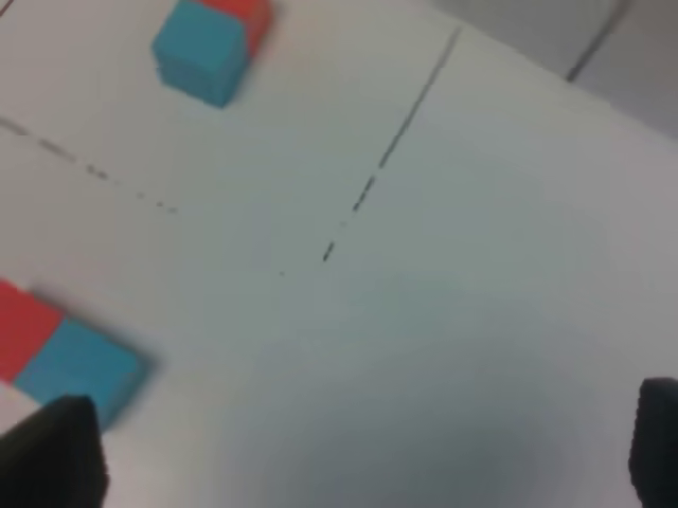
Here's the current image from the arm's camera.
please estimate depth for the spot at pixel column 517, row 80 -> approximately 45.6cm
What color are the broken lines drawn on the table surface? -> The broken lines are black or dark grey.
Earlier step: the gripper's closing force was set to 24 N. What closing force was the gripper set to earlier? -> 24 N
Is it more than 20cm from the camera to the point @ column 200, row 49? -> yes
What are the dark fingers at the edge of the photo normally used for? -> They are normally used for gripping and picking up objects.
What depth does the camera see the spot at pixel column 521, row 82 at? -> approximately 45.6cm
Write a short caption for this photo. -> Colored blocks on a marked white surface
